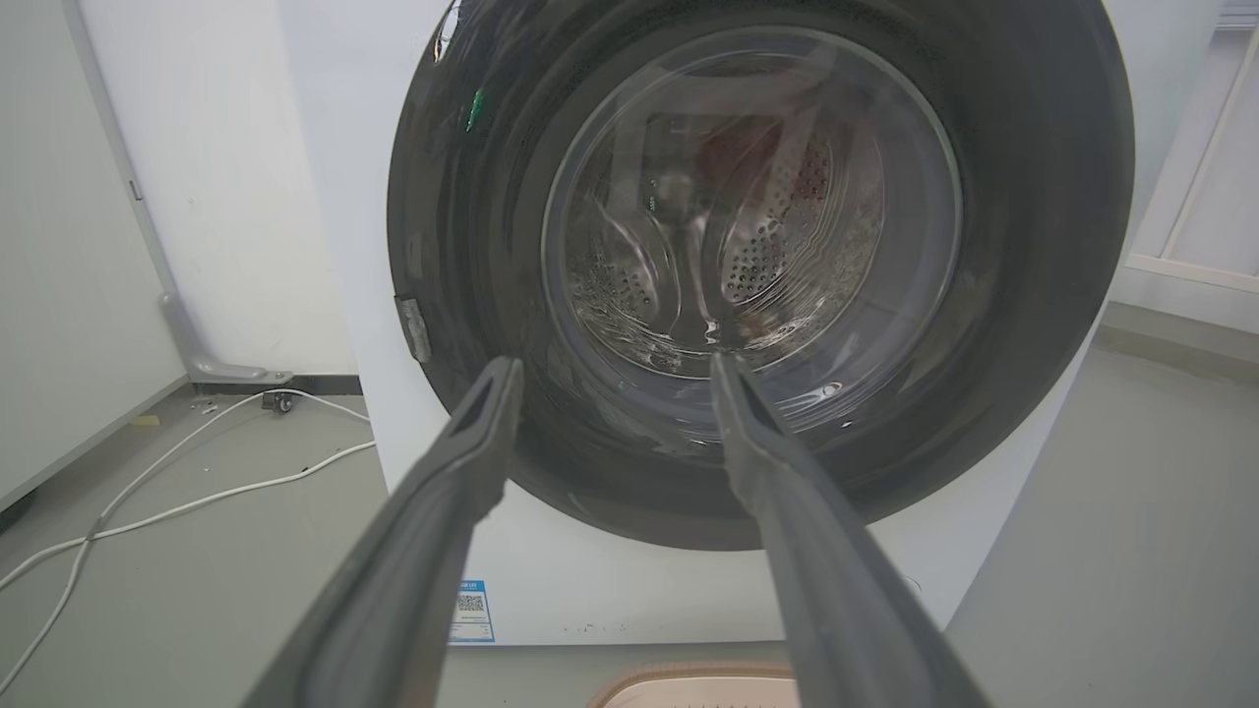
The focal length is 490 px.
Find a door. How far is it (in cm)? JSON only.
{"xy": [1033, 247], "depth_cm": 31.8}
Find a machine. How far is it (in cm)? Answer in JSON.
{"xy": [615, 369], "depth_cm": 41.5}
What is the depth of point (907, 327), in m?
0.387
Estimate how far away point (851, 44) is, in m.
0.286
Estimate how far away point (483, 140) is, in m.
0.287
